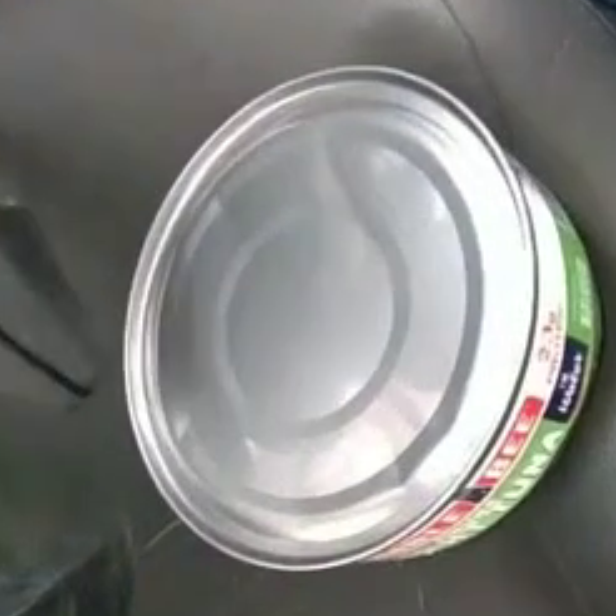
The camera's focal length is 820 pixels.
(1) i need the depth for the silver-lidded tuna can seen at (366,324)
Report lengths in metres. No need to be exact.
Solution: 0.12 m
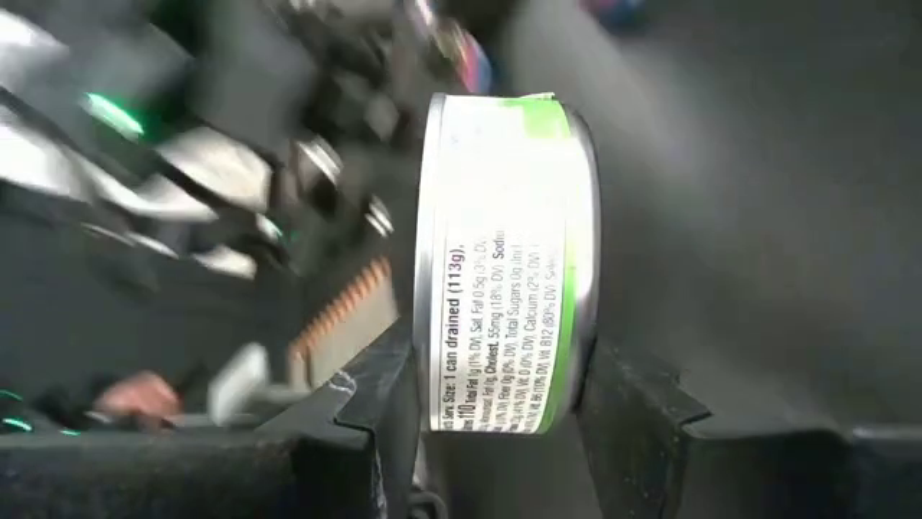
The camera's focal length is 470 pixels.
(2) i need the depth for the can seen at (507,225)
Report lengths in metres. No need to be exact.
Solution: 0.08 m
